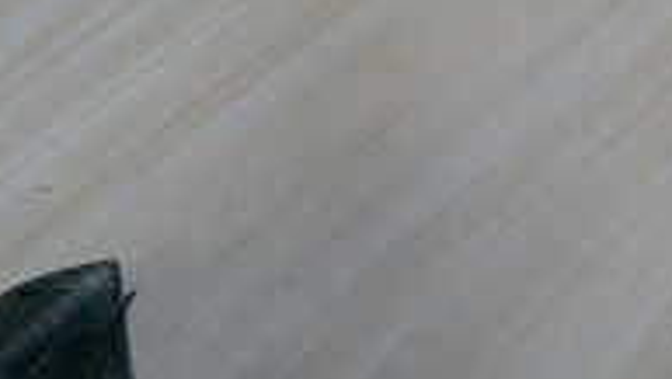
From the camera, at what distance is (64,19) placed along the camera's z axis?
0.15m

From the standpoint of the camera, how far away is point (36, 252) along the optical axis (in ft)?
0.41

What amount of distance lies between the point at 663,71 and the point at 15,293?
11.8cm

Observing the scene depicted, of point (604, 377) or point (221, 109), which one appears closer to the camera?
point (604, 377)

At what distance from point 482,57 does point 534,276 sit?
0.05m

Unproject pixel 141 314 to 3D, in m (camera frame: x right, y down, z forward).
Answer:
(-0.030, 0.020, 0.120)

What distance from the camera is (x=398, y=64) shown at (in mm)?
144

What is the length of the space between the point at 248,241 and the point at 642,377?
2.61 inches

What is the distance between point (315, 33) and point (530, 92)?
0.04 meters

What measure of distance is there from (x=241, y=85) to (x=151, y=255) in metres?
0.04

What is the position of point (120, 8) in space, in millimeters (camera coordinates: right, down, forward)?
(-41, -35, 153)

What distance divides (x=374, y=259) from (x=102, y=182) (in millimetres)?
48

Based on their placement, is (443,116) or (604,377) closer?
(604,377)

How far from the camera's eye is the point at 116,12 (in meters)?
0.15

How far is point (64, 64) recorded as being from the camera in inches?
5.76

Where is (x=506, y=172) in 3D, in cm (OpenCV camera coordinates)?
(3.0, -0.3, 13.1)

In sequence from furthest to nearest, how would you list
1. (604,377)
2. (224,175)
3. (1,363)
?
(224,175) → (604,377) → (1,363)

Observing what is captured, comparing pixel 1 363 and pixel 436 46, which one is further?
pixel 436 46

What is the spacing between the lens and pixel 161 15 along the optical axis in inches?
5.98

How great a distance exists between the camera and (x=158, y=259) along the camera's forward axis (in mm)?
124

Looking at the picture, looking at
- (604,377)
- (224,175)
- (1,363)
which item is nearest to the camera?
(1,363)

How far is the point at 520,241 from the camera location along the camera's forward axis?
123 millimetres

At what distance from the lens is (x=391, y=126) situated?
13.7cm
